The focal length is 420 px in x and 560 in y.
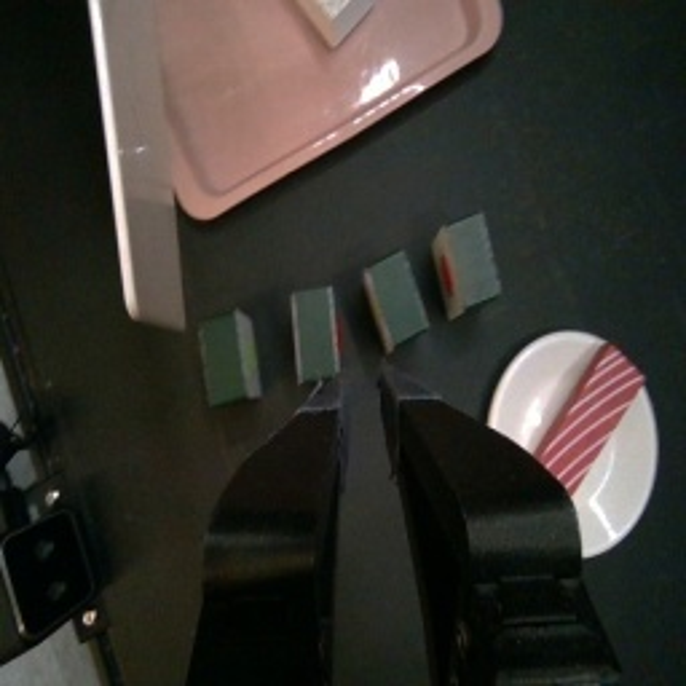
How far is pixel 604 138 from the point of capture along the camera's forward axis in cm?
27.4

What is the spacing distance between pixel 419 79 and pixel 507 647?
10.62 inches

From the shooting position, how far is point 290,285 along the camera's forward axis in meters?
0.275

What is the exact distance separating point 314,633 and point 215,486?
8.43 inches

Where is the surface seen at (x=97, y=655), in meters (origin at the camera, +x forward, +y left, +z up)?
(0.260, 0.153, -0.146)

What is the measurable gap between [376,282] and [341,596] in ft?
0.476

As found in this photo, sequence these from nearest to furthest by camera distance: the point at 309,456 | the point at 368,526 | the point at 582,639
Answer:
1. the point at 582,639
2. the point at 309,456
3. the point at 368,526

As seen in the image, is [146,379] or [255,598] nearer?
[255,598]

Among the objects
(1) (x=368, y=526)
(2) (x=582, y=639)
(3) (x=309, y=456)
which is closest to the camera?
(2) (x=582, y=639)

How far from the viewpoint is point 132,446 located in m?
0.271

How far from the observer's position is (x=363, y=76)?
0.906ft

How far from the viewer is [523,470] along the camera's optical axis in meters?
0.081

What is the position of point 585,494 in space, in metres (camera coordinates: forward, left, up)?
(0.256, -0.149, -0.069)

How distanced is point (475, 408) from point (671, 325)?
0.427 feet

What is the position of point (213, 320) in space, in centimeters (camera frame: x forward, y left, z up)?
(23.9, 7.4, 1.0)

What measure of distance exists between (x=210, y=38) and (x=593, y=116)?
10.21 inches

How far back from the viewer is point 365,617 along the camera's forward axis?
0.841ft

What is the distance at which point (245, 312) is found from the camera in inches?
10.82

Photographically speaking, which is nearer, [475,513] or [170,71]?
[475,513]

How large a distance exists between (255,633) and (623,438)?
267 mm

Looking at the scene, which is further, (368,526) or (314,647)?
(368,526)

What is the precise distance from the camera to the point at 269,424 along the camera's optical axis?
268 mm

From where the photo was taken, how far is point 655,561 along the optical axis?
0.252 meters
